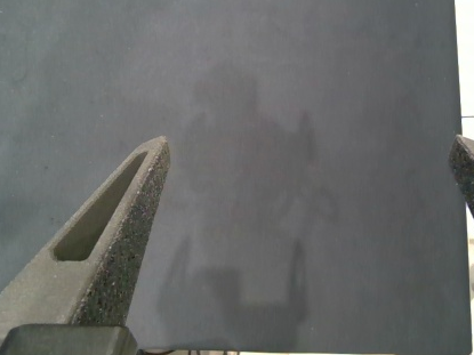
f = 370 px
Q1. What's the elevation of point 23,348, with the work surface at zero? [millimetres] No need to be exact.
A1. approx. 274 mm

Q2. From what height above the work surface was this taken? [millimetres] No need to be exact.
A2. approx. 345 mm

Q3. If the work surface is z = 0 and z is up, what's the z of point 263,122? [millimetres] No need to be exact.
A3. approx. 0 mm

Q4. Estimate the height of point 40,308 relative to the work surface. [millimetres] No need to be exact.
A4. approx. 267 mm

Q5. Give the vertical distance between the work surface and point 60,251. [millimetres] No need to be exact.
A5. approx. 256 mm

